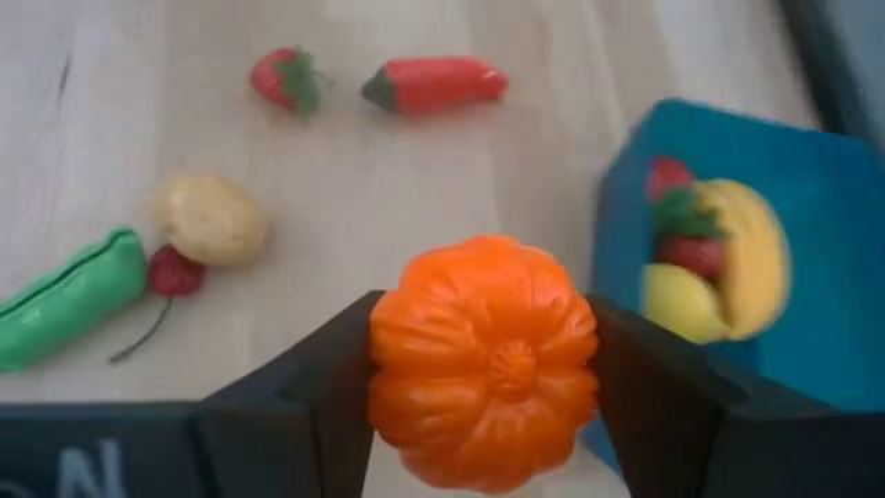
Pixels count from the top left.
Which lies at a smaller distance from the gripper's fingertips, the orange pumpkin or the banana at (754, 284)?
Answer: the orange pumpkin
Which way along the image's horizontal axis does the strawberry at (284, 75) need to go to meet the orange pumpkin? Reply with left or right.
Answer: right
Okay, so there's the strawberry at (284, 75). Is the orange pumpkin farther from the camera than that, or closer?
Answer: closer
Where is the strawberry at (284, 75) vertically in the frame compared to the banana, up or down?
Answer: up
